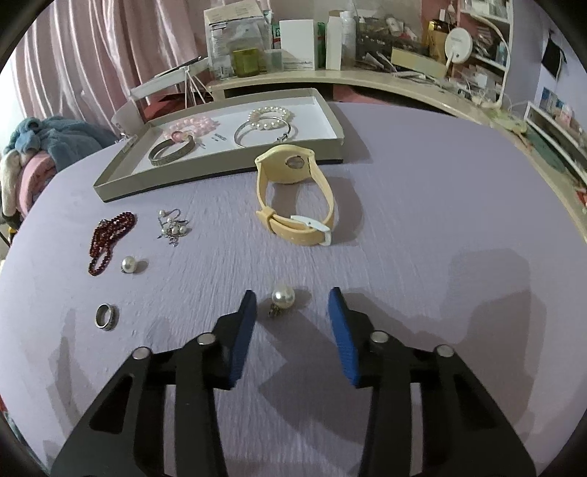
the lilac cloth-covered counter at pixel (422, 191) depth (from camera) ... 7.1 in
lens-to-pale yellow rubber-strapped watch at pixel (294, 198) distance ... 7.2 in
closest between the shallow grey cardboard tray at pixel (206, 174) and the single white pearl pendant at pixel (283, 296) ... the single white pearl pendant
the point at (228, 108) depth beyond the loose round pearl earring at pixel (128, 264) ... 6.8 in
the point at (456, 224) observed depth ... 6.1 in
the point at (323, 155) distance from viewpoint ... 7.9 in
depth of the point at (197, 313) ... 5.0 in
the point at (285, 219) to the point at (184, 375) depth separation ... 3.4 in
